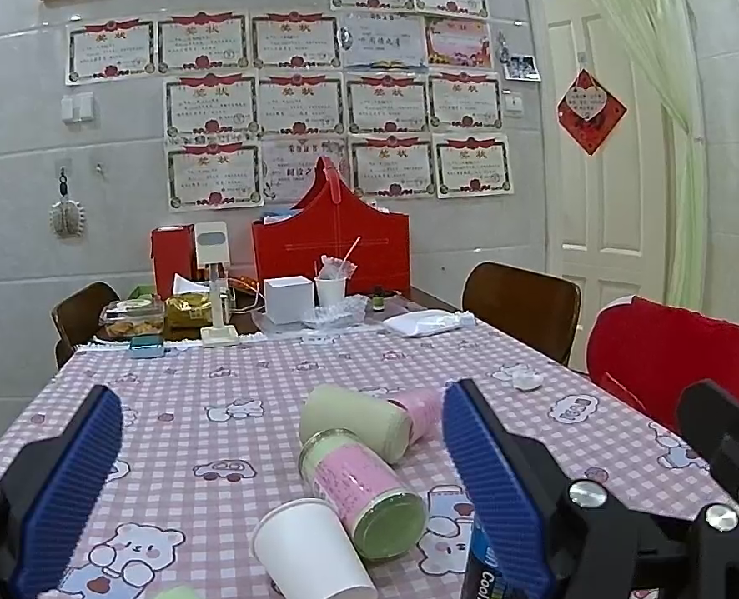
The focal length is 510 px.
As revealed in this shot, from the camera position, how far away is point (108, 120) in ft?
4.240

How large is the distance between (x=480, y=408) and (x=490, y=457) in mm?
13

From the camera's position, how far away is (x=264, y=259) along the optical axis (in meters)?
1.315

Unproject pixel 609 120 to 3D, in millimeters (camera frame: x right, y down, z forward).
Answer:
(1214, -835, 2236)

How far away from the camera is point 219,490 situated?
0.489 m

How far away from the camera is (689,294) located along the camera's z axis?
81.28 inches

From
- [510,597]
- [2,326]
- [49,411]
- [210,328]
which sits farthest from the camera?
[2,326]

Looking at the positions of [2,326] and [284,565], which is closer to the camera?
[284,565]

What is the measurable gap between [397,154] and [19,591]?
5.188ft

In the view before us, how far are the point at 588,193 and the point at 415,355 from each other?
1949 millimetres

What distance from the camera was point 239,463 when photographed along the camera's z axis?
21.41 inches

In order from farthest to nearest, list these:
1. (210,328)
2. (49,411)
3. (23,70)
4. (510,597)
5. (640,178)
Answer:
(640,178)
(23,70)
(210,328)
(49,411)
(510,597)

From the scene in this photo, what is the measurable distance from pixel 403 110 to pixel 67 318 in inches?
44.79

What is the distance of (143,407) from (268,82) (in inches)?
42.68

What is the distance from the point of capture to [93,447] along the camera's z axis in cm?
9.1

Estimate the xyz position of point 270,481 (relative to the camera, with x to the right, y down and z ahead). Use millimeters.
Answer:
(-97, 192, 510)

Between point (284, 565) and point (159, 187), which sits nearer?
point (284, 565)

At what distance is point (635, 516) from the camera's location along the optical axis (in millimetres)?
76

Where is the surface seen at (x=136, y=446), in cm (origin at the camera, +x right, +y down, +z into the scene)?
(-27.4, 18.4, 55.9)

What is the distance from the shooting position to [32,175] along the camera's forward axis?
1254 mm

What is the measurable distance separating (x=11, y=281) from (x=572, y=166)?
2511mm

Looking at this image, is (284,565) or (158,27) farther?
(158,27)

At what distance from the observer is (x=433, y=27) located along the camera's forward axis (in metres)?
1.504
